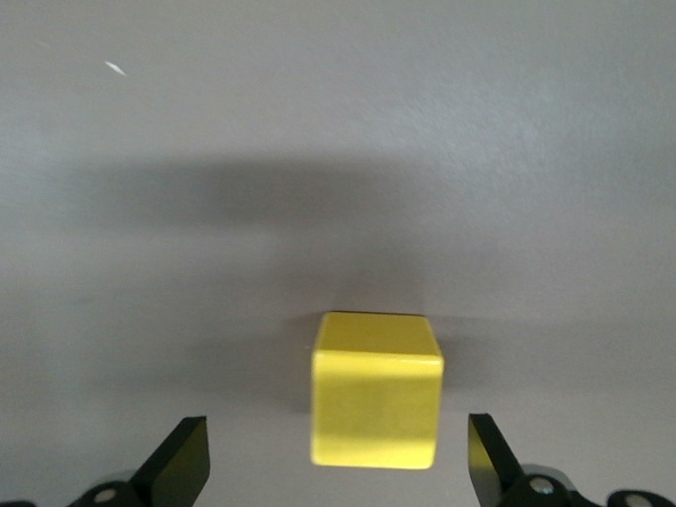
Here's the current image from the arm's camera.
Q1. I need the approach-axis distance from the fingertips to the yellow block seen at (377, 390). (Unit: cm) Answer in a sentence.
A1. Depth-wise, along the approach, the yellow block seen at (377, 390) lies in front of the fingers by 0.6 centimeters.

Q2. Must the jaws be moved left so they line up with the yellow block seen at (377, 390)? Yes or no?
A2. No.

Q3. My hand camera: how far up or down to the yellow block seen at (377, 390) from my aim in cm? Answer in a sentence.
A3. The gripper's vertical error to the yellow block seen at (377, 390), expressed in its own frame, is 1.0 centimeters up.

